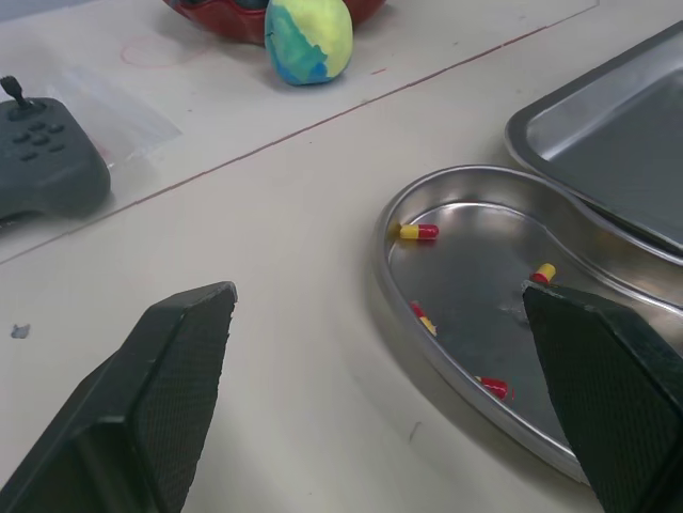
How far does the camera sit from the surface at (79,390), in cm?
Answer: 6.2 cm
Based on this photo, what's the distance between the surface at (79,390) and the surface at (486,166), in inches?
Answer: 8.1 in
